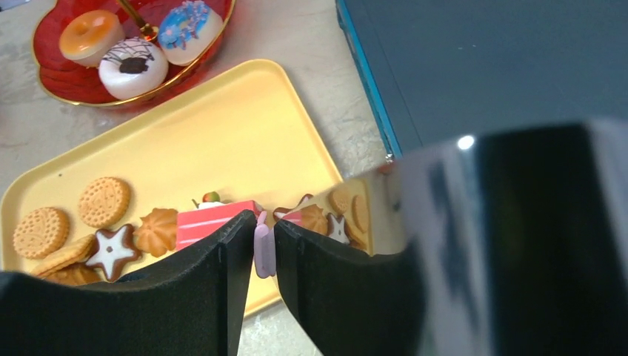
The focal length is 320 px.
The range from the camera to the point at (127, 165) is 31 cm.
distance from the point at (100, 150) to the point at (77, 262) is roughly 12 cm
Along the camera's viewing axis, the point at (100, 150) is 32 cm out.
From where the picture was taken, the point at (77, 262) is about 27 cm away.
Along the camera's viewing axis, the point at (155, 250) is 27 cm out.
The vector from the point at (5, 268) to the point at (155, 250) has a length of 15 cm.
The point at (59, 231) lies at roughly 29 cm from the camera.
